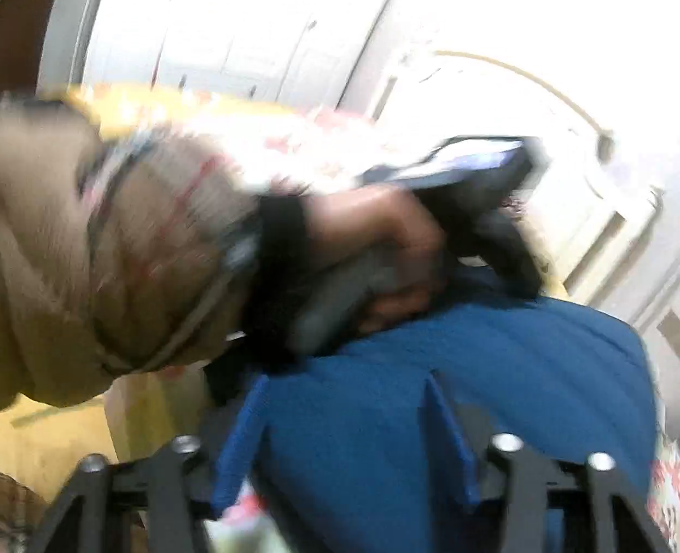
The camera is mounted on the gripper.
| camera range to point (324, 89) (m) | 2.07 |
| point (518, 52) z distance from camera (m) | 1.08 |
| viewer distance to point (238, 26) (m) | 1.51 |
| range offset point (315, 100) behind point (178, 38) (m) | 0.72 |
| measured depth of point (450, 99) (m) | 1.36 |
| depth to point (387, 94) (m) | 1.68 |
